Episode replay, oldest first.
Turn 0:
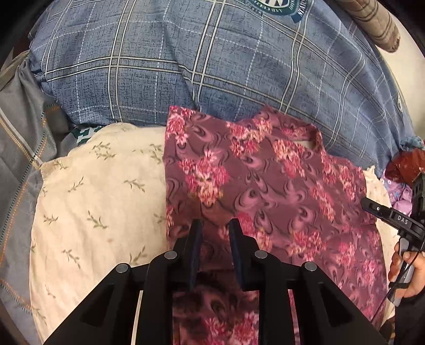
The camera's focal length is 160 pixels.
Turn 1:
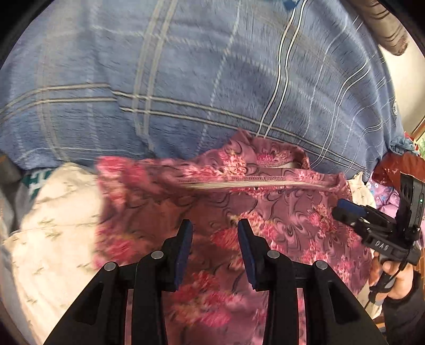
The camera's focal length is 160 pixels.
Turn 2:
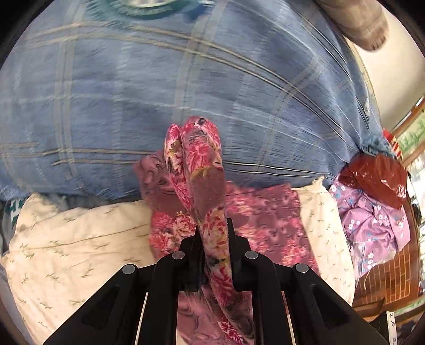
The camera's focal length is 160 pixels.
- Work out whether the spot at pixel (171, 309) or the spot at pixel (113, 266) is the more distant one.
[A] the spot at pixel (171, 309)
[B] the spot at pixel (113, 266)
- [B]
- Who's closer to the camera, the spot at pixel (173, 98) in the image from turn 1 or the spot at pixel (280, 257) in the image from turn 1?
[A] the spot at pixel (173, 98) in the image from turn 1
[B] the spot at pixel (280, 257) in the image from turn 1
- [B]
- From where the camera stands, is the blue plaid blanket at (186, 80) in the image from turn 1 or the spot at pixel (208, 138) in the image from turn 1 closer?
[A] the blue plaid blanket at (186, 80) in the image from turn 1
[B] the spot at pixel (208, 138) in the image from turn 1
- [A]
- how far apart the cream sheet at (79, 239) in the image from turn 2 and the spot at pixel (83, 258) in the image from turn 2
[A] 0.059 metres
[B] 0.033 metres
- [B]
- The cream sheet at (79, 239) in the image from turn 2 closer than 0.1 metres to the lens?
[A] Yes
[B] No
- [B]
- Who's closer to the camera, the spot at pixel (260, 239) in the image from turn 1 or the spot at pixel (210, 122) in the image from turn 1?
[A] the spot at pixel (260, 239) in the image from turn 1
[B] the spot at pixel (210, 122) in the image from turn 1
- [A]
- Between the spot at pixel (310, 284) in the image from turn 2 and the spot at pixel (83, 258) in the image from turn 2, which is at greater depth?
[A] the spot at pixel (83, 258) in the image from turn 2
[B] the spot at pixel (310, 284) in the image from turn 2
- [A]
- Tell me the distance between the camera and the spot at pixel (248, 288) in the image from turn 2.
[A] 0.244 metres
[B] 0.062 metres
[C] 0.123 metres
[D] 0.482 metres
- [B]
